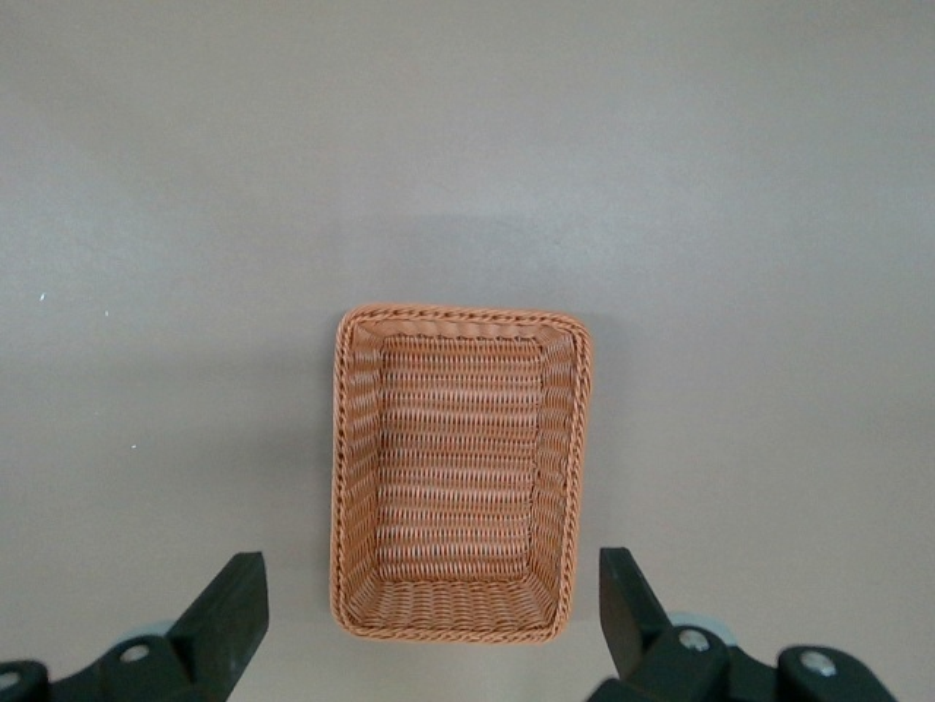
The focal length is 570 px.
I want to know how far the basket @ column 462, row 402 is from the camera. Reply in plain English. Answer: It's about 592 mm away.
Do you know how wide the basket @ column 462, row 402 is? Reply in plain English. Answer: Just about 238 mm.
